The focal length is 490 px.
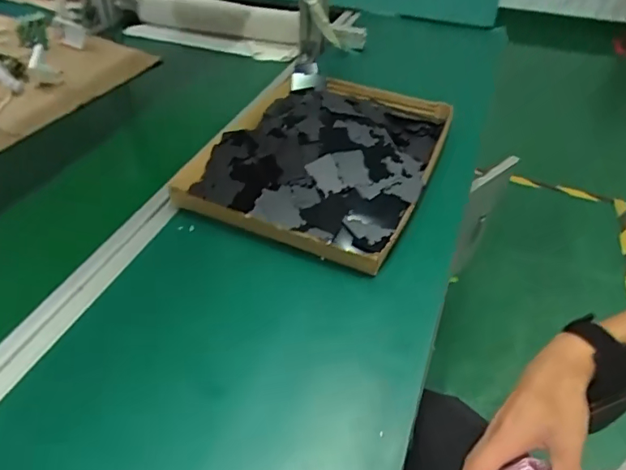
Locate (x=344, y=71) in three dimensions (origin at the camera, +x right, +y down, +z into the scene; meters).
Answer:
(0.054, -0.285, 0.855)

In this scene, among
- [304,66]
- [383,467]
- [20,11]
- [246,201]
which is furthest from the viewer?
[20,11]

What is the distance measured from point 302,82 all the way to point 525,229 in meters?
1.074

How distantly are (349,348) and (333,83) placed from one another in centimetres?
47.6

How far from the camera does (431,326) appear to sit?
460mm

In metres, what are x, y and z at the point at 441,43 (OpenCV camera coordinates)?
(0.311, -0.465, 1.189)

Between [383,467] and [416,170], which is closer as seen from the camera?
[383,467]

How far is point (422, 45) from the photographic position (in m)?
1.115

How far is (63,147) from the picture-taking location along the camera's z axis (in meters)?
0.929

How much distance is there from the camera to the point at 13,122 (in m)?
0.832

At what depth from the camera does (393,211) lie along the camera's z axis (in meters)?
0.527

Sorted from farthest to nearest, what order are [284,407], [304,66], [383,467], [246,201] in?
[304,66] > [246,201] > [284,407] > [383,467]

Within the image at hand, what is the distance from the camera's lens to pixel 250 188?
0.551 m

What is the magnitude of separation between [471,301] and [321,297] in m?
1.067

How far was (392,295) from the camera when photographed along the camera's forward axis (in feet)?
1.573

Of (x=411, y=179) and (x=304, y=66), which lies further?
(x=304, y=66)

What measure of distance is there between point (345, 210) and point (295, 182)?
0.068 meters

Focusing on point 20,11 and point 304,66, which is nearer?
point 304,66

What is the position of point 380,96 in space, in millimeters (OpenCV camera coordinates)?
(105, -216, 762)

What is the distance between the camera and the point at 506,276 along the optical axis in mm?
1496

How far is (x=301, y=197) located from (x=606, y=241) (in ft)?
5.065

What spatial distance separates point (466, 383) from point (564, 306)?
0.474m

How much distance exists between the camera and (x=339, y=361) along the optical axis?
42.8cm
